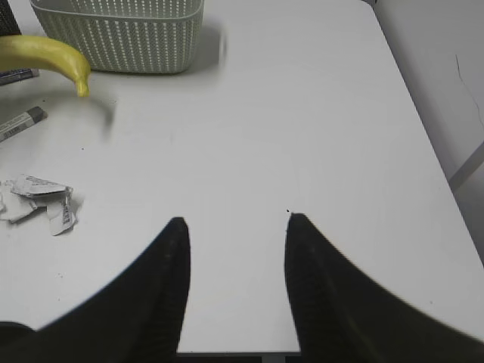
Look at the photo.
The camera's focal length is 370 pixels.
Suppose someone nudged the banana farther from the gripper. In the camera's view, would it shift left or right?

left

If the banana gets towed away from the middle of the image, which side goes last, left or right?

right

